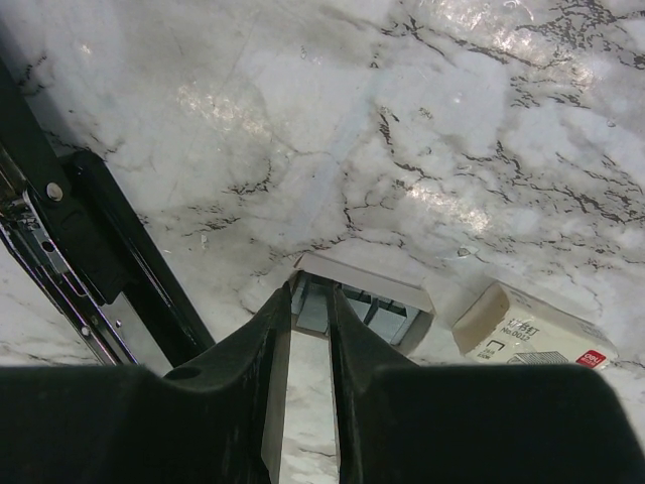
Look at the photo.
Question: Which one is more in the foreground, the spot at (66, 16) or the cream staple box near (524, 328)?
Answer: The spot at (66, 16).

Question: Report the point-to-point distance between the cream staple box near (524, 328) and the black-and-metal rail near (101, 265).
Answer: 157 millimeters.

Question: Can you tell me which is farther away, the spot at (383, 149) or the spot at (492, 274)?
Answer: The spot at (492, 274).

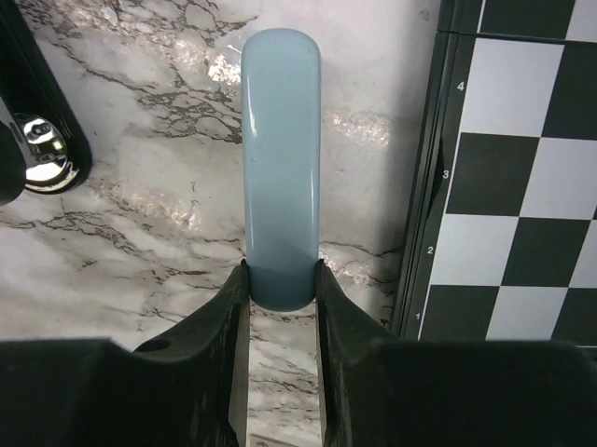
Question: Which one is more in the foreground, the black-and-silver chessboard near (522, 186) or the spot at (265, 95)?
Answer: The spot at (265, 95).

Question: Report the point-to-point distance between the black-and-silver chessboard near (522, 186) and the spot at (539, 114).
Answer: 31 millimeters.

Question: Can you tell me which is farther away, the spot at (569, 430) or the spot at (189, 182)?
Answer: The spot at (189, 182).

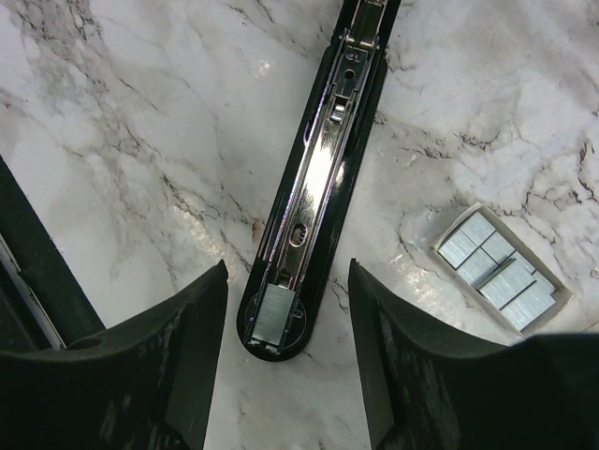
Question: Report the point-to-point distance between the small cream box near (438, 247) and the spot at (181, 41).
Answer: 163 millimeters.

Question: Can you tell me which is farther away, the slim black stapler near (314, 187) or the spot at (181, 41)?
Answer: The spot at (181, 41).

